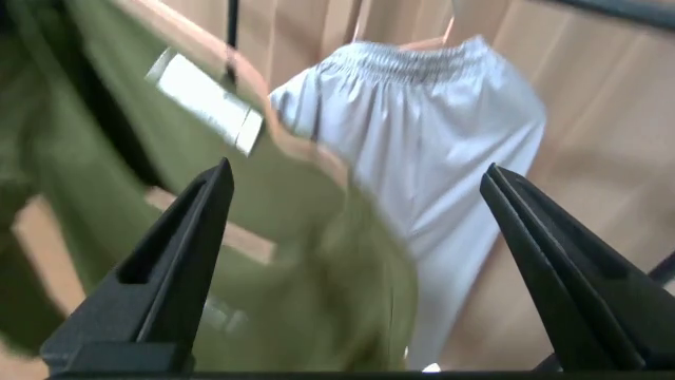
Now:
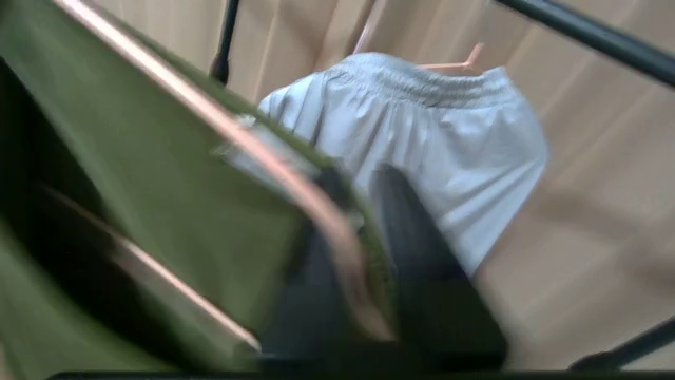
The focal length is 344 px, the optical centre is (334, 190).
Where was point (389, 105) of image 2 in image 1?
[378, 86]
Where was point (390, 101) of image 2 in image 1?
[379, 83]
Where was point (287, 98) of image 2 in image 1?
[286, 94]
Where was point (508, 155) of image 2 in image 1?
[503, 120]
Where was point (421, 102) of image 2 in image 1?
[408, 80]
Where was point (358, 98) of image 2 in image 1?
[348, 84]
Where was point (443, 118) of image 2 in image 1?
[432, 93]
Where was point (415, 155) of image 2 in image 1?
[411, 132]
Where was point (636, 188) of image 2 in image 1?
[643, 136]
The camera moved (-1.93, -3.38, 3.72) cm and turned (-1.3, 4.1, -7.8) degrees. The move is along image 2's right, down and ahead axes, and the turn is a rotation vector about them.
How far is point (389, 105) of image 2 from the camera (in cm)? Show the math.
Match in image 1: (378, 86)
Lens distortion: small
Corrected for the turn = (378, 86) rotated by (1.3, -4.1, 7.8) degrees = (368, 84)
Parallax in x = 368 - 389 = -21 px
Pixels from centre = 368 - 334 = 34 px
Depth = (focal length · move right - pixels from centre · move ahead) / parallax = (344 · (-1.93) - 34 · 3.72) / (-21) = (-663.92 - 126.48) / (-21) = -790.4 / (-21) = 37.6 cm
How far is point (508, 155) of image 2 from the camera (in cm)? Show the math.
Match in image 1: (503, 120)
Lens distortion: small
Corrected for the turn = (503, 120) rotated by (1.3, -4.1, 7.8) degrees = (482, 136)
Parallax in x = 482 - 508 = -26 px
Pixels from centre = 482 - 334 = 148 px
Depth = (focal length · move right - pixels from centre · move ahead) / parallax = (344 · (-1.93) - 148 · 3.72) / (-26) = (-663.92 - 550.56) / (-26) = -1214.48 / (-26) = 46.7 cm
